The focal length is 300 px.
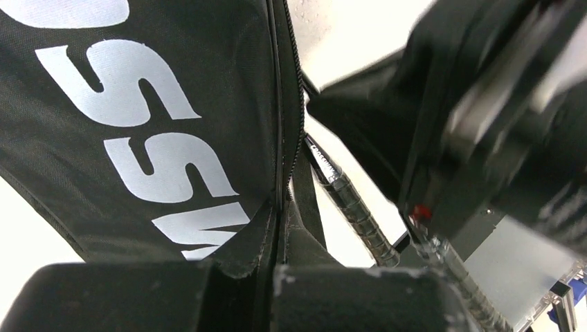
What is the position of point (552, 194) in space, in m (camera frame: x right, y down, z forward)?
(0.069, 0.007, 0.078)

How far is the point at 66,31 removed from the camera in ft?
0.487

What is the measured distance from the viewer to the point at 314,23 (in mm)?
235

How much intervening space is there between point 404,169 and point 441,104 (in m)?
0.044

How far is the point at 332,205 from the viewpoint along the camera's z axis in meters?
0.308

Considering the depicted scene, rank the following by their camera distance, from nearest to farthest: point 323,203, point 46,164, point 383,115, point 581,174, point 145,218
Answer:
point 581,174, point 383,115, point 46,164, point 145,218, point 323,203

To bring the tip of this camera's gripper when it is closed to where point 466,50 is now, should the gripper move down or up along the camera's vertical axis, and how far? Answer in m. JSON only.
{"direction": "up", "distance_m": 0.044}

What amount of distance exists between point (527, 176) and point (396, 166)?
0.053 metres

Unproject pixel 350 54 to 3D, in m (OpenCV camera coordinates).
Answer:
(0.051, -0.099, 0.258)

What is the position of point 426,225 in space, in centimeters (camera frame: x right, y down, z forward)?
(5.4, 2.2, 11.9)

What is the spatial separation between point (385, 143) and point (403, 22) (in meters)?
0.194

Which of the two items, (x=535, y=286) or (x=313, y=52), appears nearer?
(x=313, y=52)

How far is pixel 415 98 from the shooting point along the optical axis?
0.102 metres

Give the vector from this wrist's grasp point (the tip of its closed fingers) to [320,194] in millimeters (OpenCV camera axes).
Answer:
(33, 8, 148)

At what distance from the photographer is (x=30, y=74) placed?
155 millimetres

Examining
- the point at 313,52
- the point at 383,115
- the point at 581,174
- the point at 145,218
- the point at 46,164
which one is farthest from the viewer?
the point at 313,52

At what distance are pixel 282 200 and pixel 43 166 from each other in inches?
6.04

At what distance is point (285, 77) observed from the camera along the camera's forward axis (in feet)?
0.416

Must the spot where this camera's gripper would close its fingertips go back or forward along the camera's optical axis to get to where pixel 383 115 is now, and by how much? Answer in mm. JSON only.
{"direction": "back", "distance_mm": 30}

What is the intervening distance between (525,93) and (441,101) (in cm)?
2.0

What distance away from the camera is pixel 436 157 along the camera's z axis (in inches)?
3.75

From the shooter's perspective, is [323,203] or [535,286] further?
[535,286]

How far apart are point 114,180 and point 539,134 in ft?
0.695

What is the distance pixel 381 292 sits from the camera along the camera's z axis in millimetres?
32

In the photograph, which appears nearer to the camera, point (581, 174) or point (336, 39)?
point (581, 174)

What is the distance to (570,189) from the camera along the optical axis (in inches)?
2.96

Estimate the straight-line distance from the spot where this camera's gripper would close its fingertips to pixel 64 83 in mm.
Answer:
136
